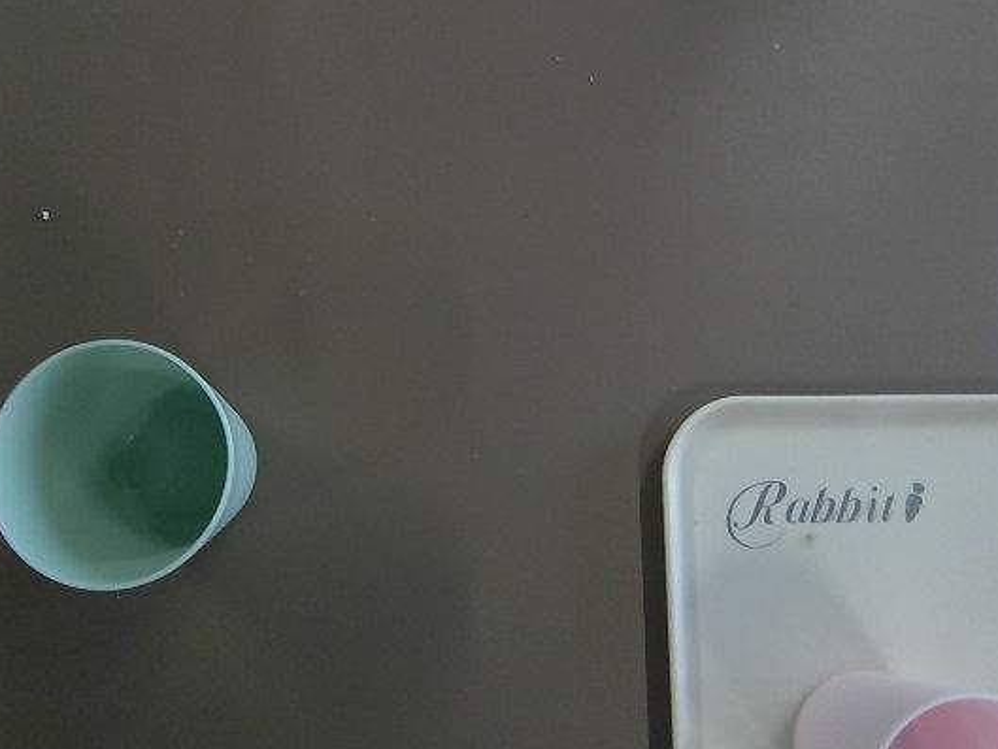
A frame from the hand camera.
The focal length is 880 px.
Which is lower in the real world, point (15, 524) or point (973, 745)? point (973, 745)
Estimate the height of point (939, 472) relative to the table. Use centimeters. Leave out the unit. 0.0
